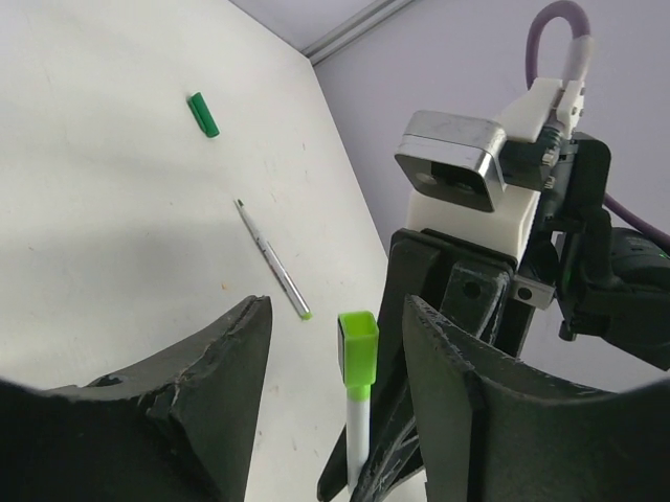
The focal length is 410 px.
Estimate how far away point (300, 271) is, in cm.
44.3
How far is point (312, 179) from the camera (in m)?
0.56
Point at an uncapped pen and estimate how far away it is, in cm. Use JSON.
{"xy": [273, 263], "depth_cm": 39.6}
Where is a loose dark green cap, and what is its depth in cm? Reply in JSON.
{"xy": [204, 116], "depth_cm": 37.9}
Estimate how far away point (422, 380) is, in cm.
11.6
